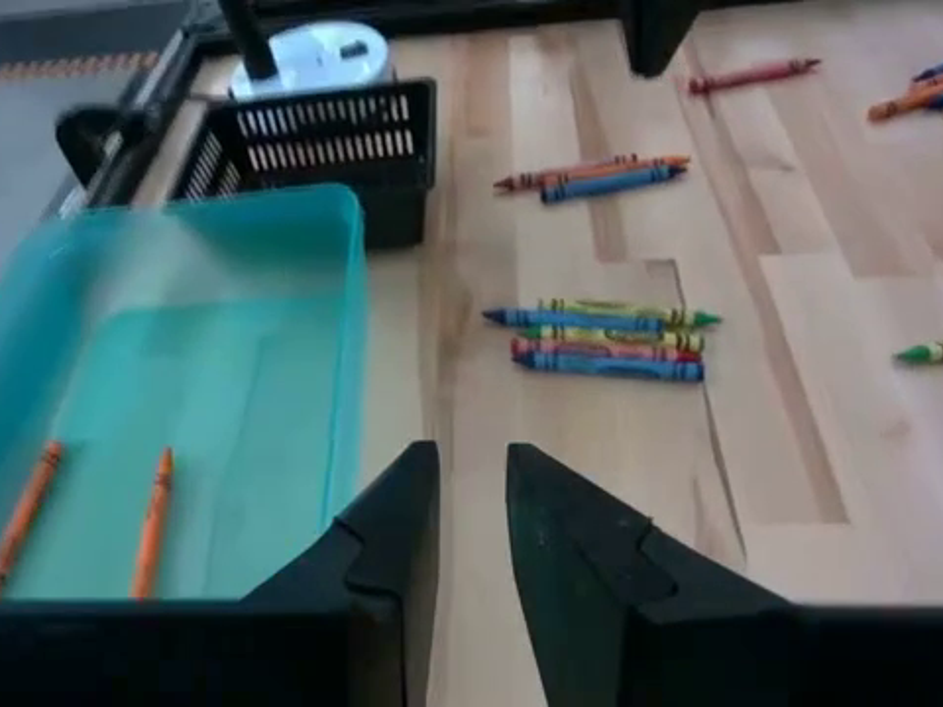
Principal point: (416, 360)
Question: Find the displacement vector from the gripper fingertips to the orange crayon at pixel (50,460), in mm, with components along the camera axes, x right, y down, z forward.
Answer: [-196, 32, 212]

